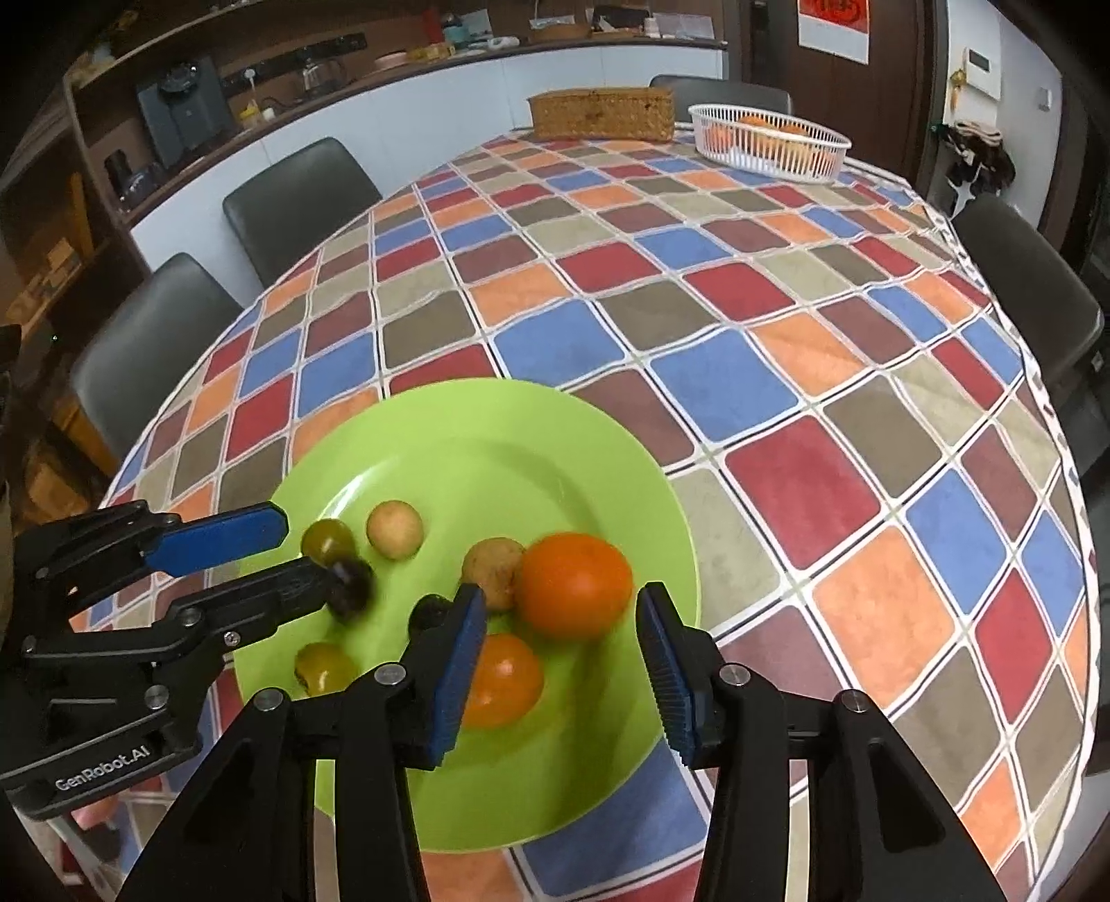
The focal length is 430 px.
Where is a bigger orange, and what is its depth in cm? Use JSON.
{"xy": [572, 577], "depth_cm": 13.8}
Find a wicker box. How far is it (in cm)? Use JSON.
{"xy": [642, 114], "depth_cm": 51.9}
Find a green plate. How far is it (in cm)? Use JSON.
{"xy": [487, 458], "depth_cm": 20.7}
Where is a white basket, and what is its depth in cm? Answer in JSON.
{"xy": [772, 151], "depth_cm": 42.2}
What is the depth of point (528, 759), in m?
0.128
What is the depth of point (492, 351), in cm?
26.5
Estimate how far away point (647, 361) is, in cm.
24.2
